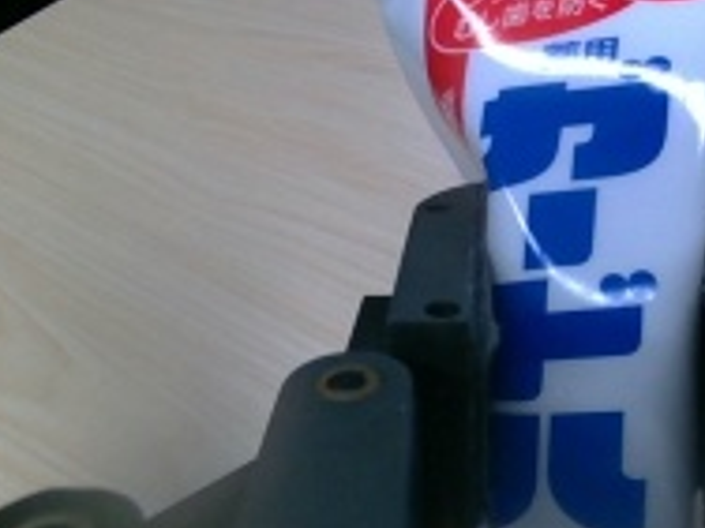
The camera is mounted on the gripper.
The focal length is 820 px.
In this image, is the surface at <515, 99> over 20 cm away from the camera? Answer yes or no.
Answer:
No
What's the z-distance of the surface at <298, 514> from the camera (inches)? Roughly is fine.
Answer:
2 in
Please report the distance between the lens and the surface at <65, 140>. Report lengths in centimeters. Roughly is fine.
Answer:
49 cm
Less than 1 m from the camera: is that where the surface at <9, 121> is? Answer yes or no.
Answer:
Yes
